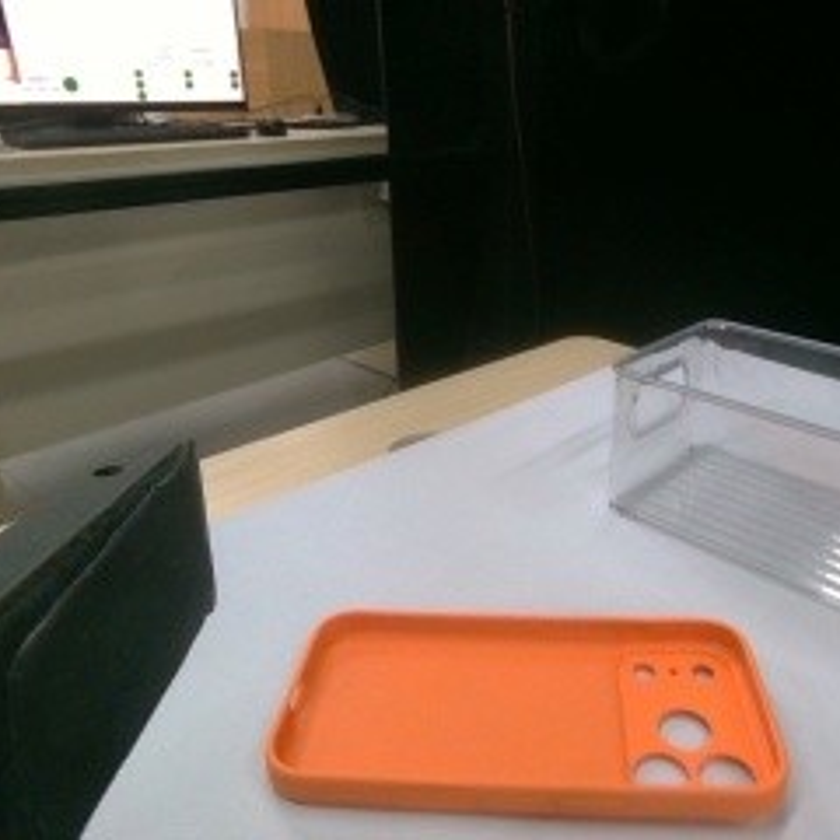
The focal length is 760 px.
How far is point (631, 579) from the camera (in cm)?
31.0
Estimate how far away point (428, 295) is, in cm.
142.9
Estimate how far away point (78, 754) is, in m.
0.065
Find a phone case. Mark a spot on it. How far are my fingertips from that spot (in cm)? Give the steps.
Where the fingertips would meet: pixel (560, 463), depth: about 11.2 cm
Phone case: pixel (456, 712), depth: about 24.2 cm
Ahead = object depth - fingertip depth = 24.2 - 11.2 = 13.0 cm
Right of the fingertips: about -2.1 cm
Down from the fingertips: about 8.7 cm
Distance = sqrt(ahead^2 + right^2 + down^2) = sqrt(13.0^2 + (-2.1)^2 + 8.7^2) = 15.8 cm
